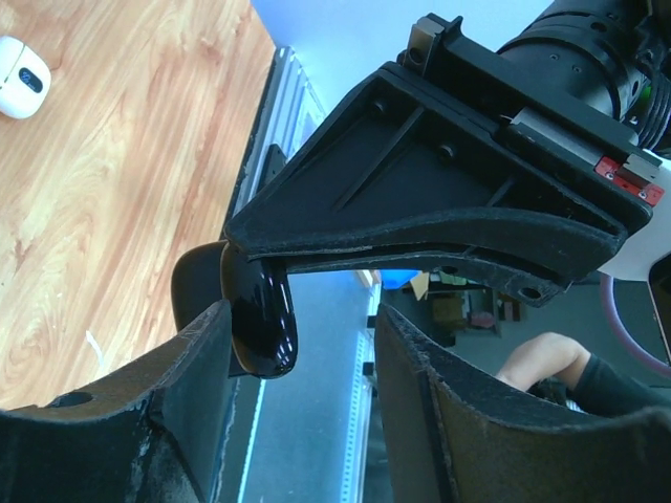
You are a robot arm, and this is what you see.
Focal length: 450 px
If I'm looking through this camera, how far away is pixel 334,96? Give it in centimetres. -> 87.6
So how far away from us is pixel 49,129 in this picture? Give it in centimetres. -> 34.9
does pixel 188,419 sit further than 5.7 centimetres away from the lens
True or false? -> true
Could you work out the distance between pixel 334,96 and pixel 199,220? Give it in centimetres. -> 47.0
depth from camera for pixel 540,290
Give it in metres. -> 0.172
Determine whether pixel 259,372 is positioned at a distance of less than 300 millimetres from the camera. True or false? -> true
